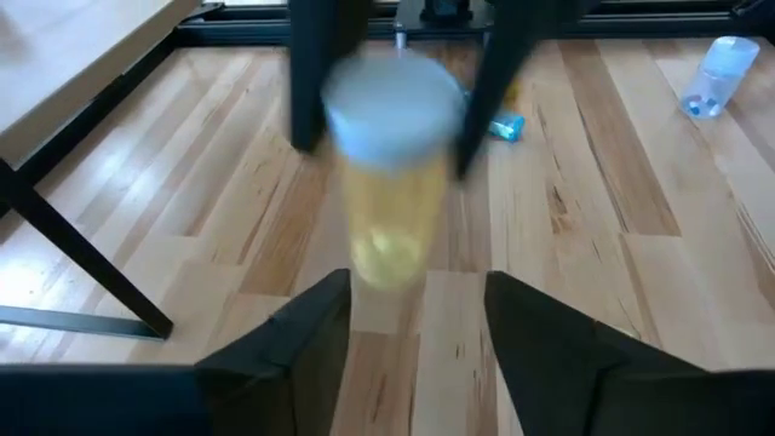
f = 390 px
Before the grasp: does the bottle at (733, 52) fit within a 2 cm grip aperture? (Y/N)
N

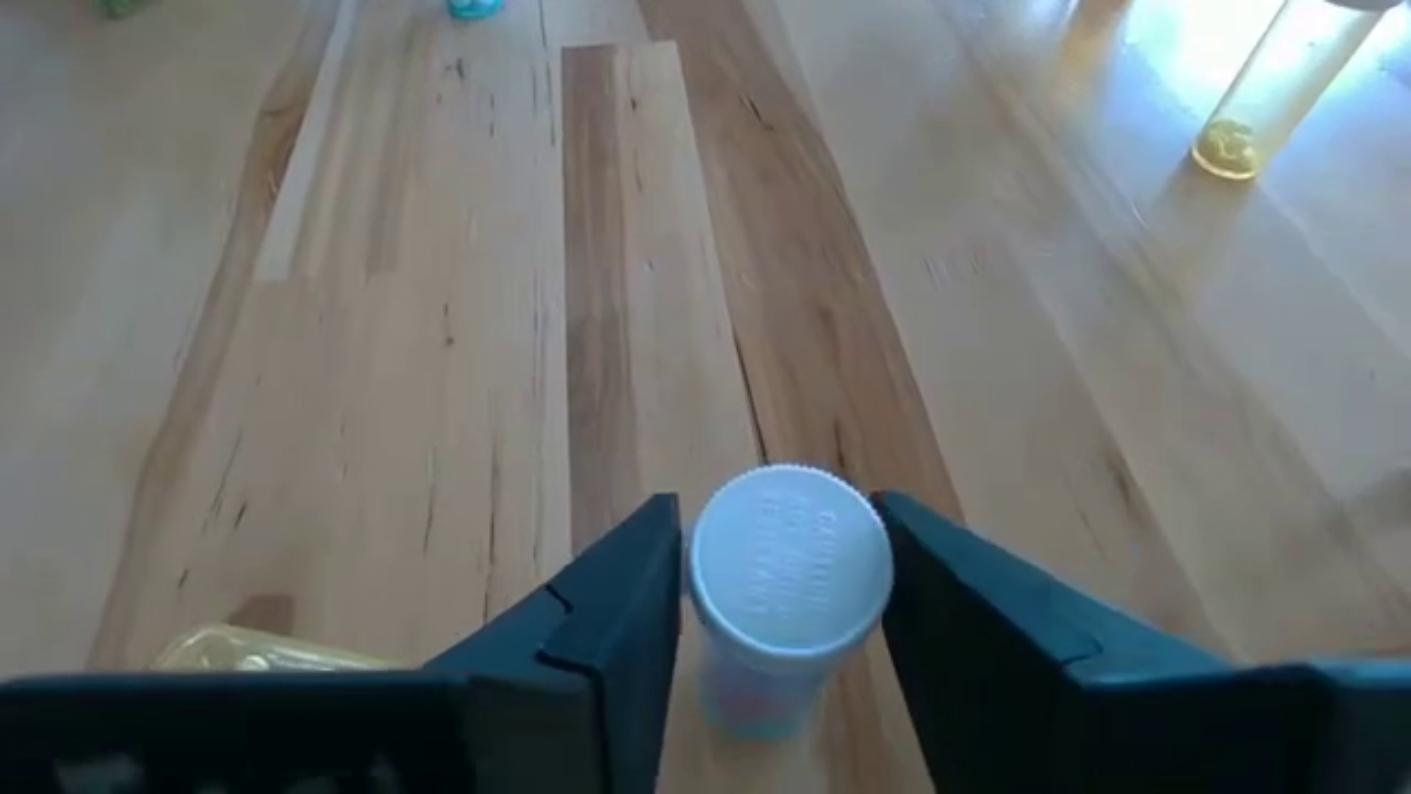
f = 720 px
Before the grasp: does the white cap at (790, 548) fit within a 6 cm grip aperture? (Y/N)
Y

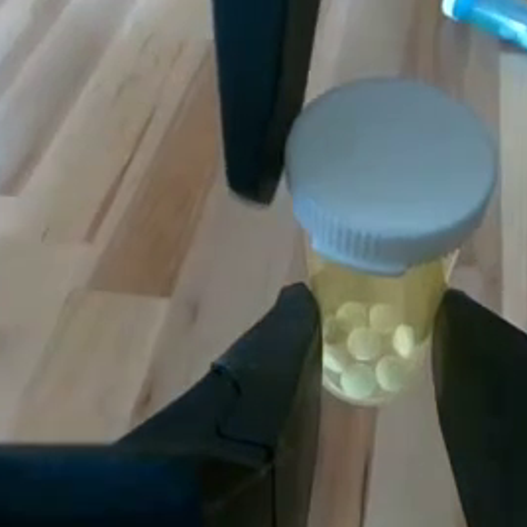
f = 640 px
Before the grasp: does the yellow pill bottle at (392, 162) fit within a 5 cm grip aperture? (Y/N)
Y

